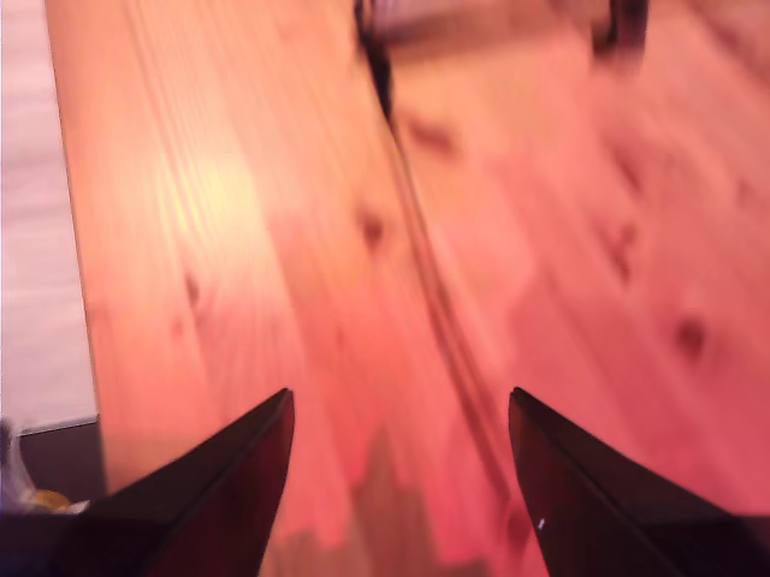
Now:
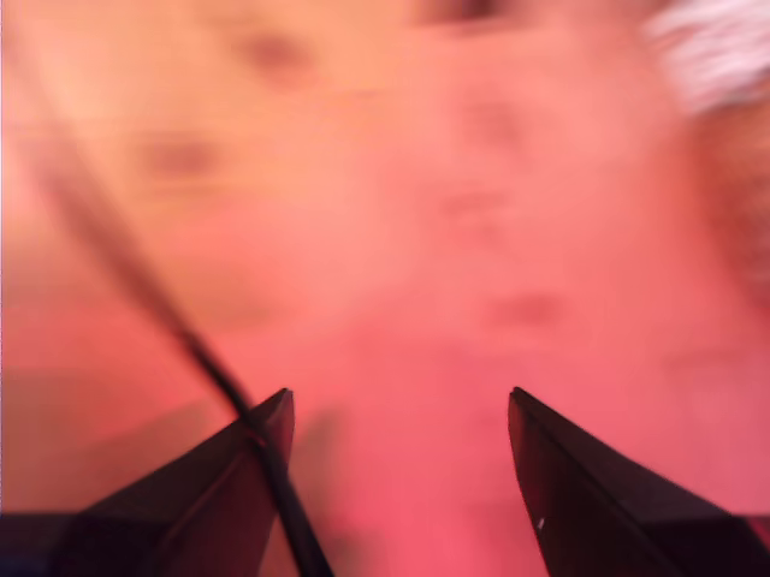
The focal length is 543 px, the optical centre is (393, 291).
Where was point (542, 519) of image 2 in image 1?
on the gripper
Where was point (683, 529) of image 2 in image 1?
on the gripper
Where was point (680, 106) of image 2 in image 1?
out of view
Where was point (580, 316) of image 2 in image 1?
out of view
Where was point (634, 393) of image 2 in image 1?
out of view
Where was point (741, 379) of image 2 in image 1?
out of view
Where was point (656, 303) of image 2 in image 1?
out of view
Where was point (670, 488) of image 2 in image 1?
on the gripper
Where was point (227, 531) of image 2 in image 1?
on the gripper
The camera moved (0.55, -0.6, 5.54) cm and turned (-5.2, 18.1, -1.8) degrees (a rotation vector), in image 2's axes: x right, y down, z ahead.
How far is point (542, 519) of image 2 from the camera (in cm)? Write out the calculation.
In image 1: it moves with the camera, so can't triangulate
Depth by eye ≈ 11.0 cm
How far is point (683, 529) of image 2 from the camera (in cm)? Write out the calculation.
In image 1: it moves with the camera, so can't triangulate
Depth by eye ≈ 6.8 cm
